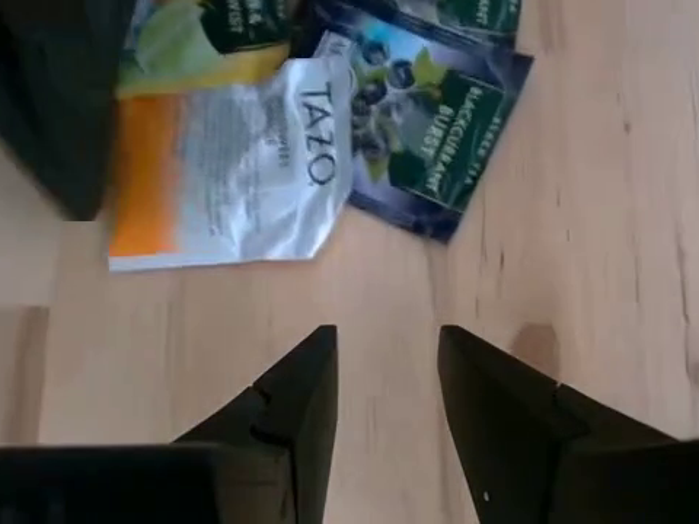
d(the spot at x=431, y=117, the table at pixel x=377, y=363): 0.08 metres
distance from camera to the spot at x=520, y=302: 0.15 metres
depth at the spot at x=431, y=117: 0.16 metres
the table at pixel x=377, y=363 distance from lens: 0.15 metres
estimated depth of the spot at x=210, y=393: 0.15 metres
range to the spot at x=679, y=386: 0.14 metres
